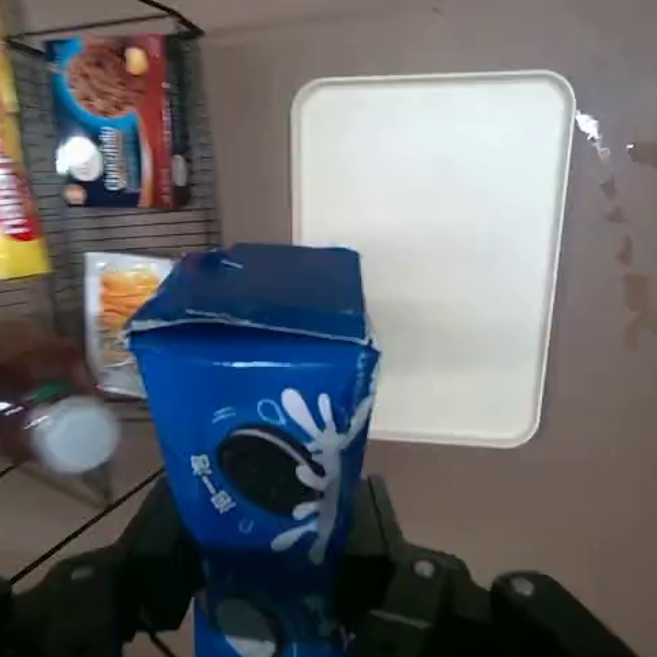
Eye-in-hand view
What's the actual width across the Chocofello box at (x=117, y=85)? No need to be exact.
12 cm
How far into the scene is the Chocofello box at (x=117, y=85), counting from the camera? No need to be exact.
49 cm
